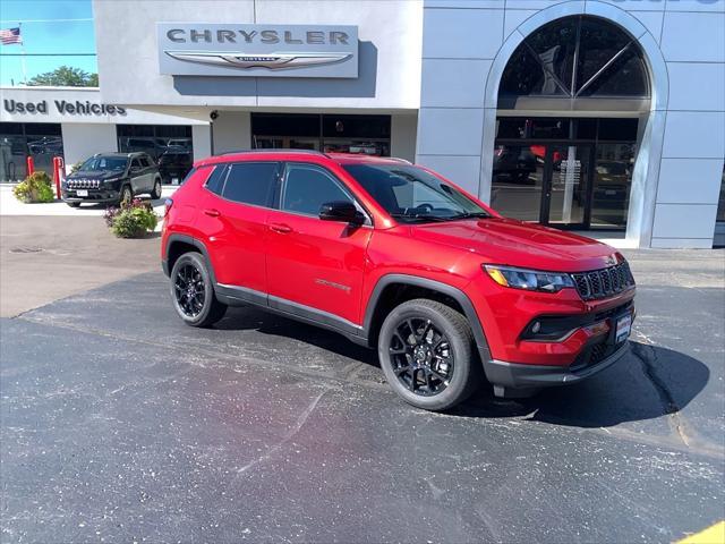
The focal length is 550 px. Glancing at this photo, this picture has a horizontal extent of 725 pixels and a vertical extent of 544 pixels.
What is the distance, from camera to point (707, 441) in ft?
12.2

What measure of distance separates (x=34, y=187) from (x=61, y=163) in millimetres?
4398

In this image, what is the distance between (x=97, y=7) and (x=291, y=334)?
1068 cm

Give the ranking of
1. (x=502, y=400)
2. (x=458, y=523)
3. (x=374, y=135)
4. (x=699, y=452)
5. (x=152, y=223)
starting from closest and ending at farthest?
1. (x=458, y=523)
2. (x=699, y=452)
3. (x=502, y=400)
4. (x=152, y=223)
5. (x=374, y=135)

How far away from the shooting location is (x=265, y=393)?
432 centimetres

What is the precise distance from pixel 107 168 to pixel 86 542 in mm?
18799

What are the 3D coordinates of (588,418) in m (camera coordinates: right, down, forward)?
(1.63, 1.06, 4.00)

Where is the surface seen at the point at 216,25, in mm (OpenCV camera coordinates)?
(-3196, -5409, 12148)

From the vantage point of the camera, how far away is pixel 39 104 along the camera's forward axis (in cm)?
2606

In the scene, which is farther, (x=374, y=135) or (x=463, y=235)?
(x=374, y=135)

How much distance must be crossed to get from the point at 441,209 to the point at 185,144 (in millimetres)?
23818

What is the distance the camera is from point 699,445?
12.0 ft

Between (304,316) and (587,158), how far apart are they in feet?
37.6

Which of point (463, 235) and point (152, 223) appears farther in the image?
point (152, 223)

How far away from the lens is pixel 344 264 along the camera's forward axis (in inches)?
168

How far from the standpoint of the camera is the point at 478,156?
11859 mm

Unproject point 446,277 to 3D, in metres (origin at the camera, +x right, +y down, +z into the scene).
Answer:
(0.56, 0.03, 3.68)

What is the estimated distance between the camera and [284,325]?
6082 mm

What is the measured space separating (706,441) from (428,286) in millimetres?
2123

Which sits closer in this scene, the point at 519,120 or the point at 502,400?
the point at 502,400

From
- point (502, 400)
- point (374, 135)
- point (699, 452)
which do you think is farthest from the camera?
point (374, 135)

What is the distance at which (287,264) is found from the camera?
474 cm

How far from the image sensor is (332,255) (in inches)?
172
